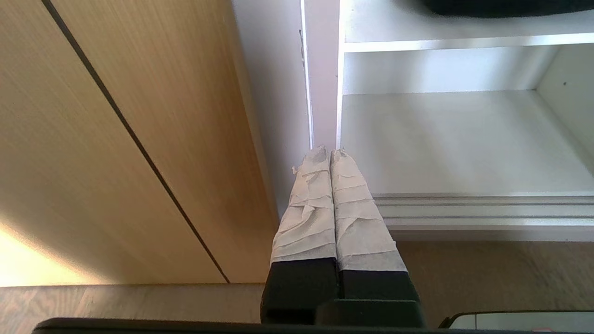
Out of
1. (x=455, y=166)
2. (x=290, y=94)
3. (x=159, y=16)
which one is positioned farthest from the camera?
(x=455, y=166)

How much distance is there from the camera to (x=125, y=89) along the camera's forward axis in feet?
1.083

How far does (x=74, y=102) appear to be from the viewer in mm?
342

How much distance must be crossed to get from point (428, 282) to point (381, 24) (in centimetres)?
62.2

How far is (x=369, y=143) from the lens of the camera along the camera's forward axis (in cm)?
100.1

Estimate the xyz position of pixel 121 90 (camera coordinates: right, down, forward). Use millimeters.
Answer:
(-195, -89, 331)

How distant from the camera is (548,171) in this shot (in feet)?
2.861

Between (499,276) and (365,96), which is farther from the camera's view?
(365,96)

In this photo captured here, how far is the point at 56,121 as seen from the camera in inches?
14.23

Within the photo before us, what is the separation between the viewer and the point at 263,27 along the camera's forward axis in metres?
0.396

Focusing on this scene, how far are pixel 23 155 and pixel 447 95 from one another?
3.952 feet

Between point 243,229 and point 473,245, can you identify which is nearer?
point 243,229

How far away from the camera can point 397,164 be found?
933mm

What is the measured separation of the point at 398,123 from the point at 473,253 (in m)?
0.473

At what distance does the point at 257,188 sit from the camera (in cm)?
45.8

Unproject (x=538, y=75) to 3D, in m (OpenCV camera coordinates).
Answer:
(0.859, -0.341, 1.072)

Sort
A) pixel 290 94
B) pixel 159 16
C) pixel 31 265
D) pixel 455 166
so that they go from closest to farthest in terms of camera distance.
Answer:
1. pixel 159 16
2. pixel 290 94
3. pixel 31 265
4. pixel 455 166

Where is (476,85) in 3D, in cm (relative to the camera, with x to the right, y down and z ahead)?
(65.9, -31.6, 110.8)

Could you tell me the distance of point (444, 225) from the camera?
0.801 metres

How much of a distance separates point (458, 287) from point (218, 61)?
0.772 meters

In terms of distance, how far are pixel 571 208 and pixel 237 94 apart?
3.089ft

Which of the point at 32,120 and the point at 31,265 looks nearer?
the point at 32,120

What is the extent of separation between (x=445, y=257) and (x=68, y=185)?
0.850 metres
